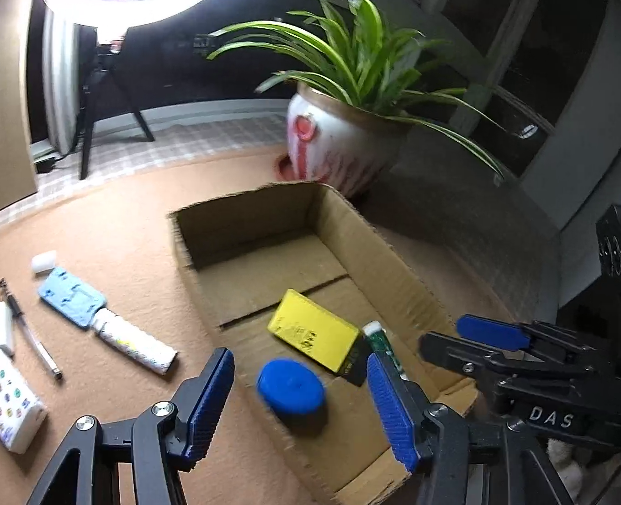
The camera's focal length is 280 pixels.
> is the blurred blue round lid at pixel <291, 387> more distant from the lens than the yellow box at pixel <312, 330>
No
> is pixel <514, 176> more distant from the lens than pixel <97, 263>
Yes
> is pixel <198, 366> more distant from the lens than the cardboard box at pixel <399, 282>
No
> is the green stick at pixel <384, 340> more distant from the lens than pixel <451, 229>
No
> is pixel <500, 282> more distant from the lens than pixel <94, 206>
Yes
